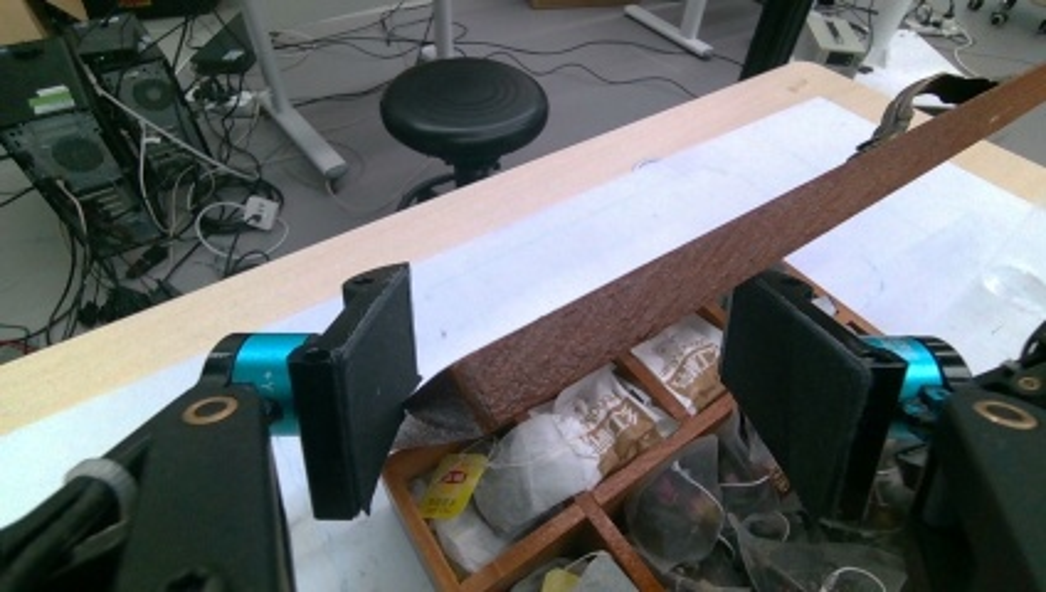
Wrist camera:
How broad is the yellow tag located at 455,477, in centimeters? Around 1.8 cm across.
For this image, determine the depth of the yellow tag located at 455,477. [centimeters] About 23.5 cm from the camera.
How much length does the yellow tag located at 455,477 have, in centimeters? Best guess, 2.9 cm.
